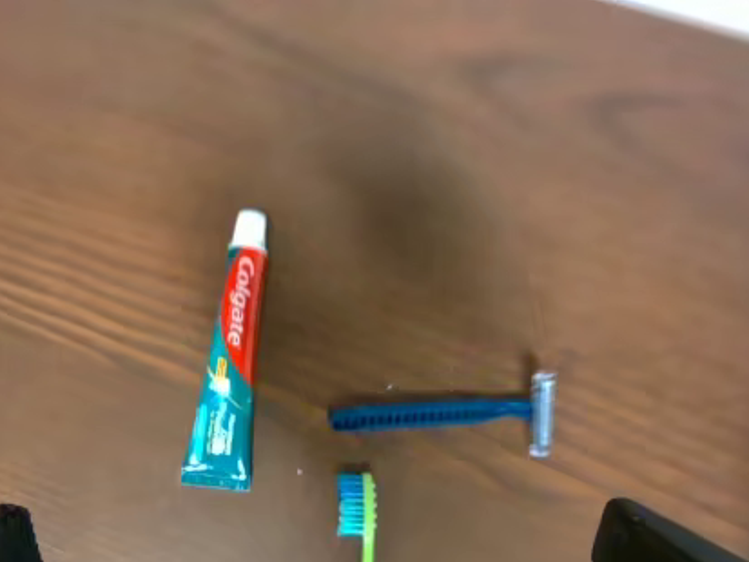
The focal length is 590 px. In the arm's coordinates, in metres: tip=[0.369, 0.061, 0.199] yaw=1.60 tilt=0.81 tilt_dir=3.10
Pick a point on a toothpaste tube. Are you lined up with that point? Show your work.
Toothpaste tube: pixel (218, 465)
Going straight down, the gripper lands at: (268, 536)
Offset right in the image ≈ -0.026 m
Offset up in the image ≈ 0.034 m
Image right, in the arm's axes = (cos(yaw), sin(yaw)) = (cos(1.60), sin(1.60)) = (-0.029, 1.000)
Image up, in the arm's axes = (-sin(yaw), cos(yaw)) = (-1.000, -0.029)
Move = offset right × image right + offset up × image up = -0.026 × (-0.029, 1.000) + 0.034 × (-1.000, -0.029) = (-0.033, -0.027) m
Goal = tip + move = (0.369, 0.061) + (-0.033, -0.027) = (0.336, 0.034) m
Length of the move = √((-0.033)² + (-0.027)²) = 0.043 m
Lined up (within 0.02 m)? 0.043 ≥ 0.02, so no
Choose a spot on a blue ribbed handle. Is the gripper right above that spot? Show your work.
Blue ribbed handle: pixel (359, 419)
Going straight down, the gripper lands at: (268, 536)
Offset right in the image ≈ 0.045 m
Offset up in the image ≈ 0.058 m
Image right, in the arm's axes = (cos(yaw), sin(yaw)) = (cos(1.60), sin(1.60)) = (-0.029, 1.000)
Image up, in the arm's axes = (-sin(yaw), cos(yaw)) = (-1.000, -0.029)
Move = offset right × image right + offset up × image up = 0.045 × (-0.029, 1.000) + 0.058 × (-1.000, -0.029) = (-0.059, 0.043) m
Goal = tip + move = (0.369, 0.061) + (-0.059, 0.043) = (0.310, 0.104) m
Length of the move = √((-0.059)² + 0.043²) = 0.073 m
Lined up (within 0.02 m)? 0.073 ≥ 0.02, so no
